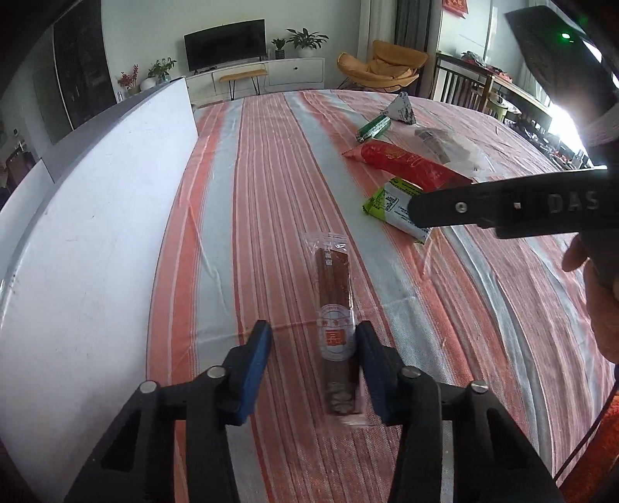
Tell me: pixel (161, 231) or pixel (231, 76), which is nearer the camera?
Pixel (161, 231).

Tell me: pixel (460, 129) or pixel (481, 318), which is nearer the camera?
Pixel (481, 318).

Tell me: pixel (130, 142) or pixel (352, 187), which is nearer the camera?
Pixel (130, 142).

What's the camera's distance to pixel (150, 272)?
13.8 centimeters.

